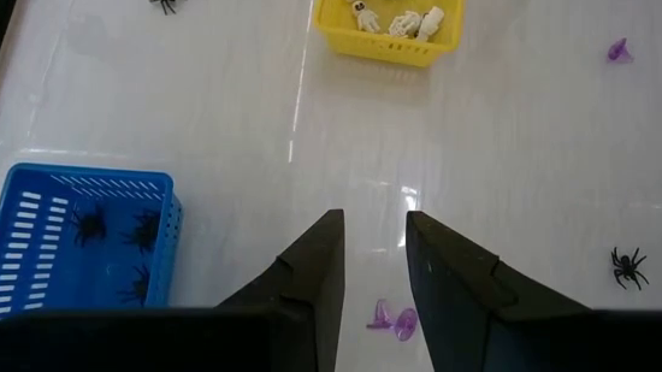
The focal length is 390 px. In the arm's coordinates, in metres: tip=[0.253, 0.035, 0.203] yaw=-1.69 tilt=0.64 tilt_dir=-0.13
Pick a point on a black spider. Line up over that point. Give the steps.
Black spider: pixel (625, 264)
Where the gripper would land: (354, 259)
Error right in the image ≈ 0.217 m
Error up in the image ≈ -0.005 m
Image right, in the arm's axes = (cos(yaw), sin(yaw)) = (cos(-1.69), sin(-1.69)) = (-0.119, -0.993)
Image up, in the arm's axes = (-sin(yaw), cos(yaw)) = (0.993, -0.119)
Move = error right × image right + error up × image up = 0.217 × (-0.119, -0.993) + (-0.005) × (0.993, -0.119) = (-0.031, -0.215) m
Goal = tip + move = (0.253, 0.035) + (-0.031, -0.215) = (0.222, -0.180) m
Length of the move = √((-0.031)² + (-0.215)²) = 0.217 m
Lined up already (within 0.02 m)? 0.217 ≥ 0.02, so no
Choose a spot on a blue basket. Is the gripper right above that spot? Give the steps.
Blue basket: pixel (47, 273)
Where the gripper would land: (354, 259)
Error right in the image ≈ -0.231 m
Error up in the image ≈ -0.013 m
Image right, in the arm's axes = (cos(yaw), sin(yaw)) = (cos(-1.69), sin(-1.69)) = (-0.119, -0.993)
Image up, in the arm's axes = (-sin(yaw), cos(yaw)) = (0.993, -0.119)
Move = error right × image right + error up × image up = -0.231 × (-0.119, -0.993) + (-0.013) × (0.993, -0.119) = (0.015, 0.231) m
Goal = tip + move = (0.253, 0.035) + (0.015, 0.231) = (0.268, 0.266) m
Length of the move = √(0.015² + 0.231²) = 0.231 m
Lined up (within 0.02 m)? 0.231 ≥ 0.02, so no
